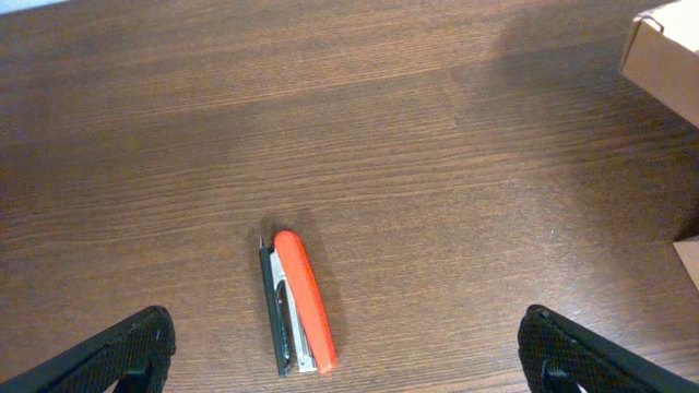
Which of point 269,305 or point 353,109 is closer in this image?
point 269,305

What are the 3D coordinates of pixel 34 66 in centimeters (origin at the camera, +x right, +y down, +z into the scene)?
(-31.7, -13.2, 35.3)

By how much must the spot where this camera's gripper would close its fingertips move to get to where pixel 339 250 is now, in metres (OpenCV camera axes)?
(-0.008, 0.008, 0.184)

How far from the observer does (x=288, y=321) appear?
0.261m

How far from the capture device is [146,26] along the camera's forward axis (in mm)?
346

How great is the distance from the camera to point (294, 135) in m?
0.304

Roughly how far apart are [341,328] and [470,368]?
3.80 inches

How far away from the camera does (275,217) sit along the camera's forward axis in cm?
29.1

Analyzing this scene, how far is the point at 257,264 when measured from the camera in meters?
0.285

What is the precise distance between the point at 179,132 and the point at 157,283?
132 mm

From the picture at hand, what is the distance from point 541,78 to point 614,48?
2.51 inches

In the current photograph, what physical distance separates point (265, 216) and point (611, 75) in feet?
0.990

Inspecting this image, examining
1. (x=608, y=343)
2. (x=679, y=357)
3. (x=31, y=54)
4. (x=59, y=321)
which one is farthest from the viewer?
(x=31, y=54)

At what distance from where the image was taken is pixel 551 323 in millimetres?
82

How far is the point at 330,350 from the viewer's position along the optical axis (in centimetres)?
24.9

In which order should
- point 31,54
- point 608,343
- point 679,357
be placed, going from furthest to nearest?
1. point 31,54
2. point 679,357
3. point 608,343

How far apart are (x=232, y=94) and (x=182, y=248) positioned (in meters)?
0.142

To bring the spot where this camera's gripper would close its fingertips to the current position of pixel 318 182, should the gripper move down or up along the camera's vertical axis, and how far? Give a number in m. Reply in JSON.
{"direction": "up", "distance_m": 0.046}

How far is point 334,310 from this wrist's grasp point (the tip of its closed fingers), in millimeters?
183

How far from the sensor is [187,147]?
31.4cm

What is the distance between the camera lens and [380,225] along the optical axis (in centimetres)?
28.0

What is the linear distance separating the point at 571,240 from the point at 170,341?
27.0cm

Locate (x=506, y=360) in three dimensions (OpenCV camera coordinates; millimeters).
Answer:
(111, 116, 250)

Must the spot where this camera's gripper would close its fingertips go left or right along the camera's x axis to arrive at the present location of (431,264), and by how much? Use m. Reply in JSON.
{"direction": "right", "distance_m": 0.063}

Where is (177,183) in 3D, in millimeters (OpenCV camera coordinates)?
(-150, -12, 308)

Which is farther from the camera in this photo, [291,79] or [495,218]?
[291,79]
